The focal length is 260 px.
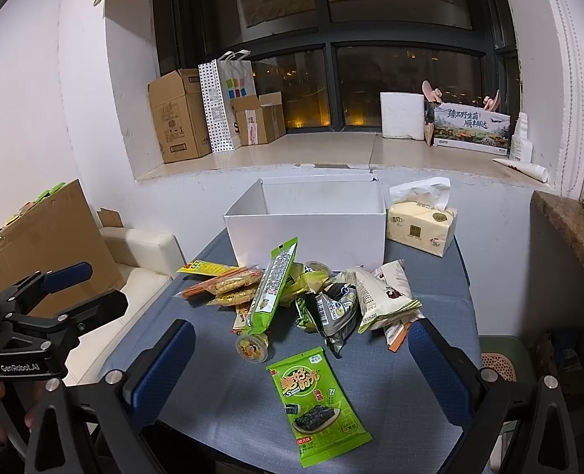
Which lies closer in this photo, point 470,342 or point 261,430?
point 261,430

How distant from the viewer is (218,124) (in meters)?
0.95

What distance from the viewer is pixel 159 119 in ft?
3.03

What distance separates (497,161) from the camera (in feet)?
1.91

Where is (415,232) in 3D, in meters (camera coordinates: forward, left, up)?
(0.470, -0.246, 0.011)

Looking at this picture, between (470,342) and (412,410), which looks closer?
(412,410)

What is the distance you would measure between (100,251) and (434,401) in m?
1.09

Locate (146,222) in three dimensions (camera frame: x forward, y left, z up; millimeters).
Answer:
(1024, 660, 73)

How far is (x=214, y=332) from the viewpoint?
0.38 m

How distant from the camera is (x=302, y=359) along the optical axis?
30.4 cm

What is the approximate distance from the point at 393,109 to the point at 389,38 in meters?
0.36

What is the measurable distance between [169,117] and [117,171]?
0.34m

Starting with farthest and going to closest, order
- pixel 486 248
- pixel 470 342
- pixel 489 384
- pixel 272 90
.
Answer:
pixel 272 90, pixel 486 248, pixel 470 342, pixel 489 384

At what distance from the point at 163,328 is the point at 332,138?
850 millimetres

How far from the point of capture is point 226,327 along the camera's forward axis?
0.38 metres

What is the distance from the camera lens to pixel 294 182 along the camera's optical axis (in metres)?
0.61

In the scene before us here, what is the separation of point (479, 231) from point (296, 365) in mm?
594

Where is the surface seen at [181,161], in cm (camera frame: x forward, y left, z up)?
(100.3, 48.0, 32.9)

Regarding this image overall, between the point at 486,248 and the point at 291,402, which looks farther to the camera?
the point at 486,248

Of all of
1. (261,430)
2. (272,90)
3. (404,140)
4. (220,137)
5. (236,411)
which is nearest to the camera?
(261,430)

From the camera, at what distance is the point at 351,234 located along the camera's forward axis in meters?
0.42

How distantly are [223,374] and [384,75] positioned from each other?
1.17 metres

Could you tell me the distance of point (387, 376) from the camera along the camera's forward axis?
0.895 ft
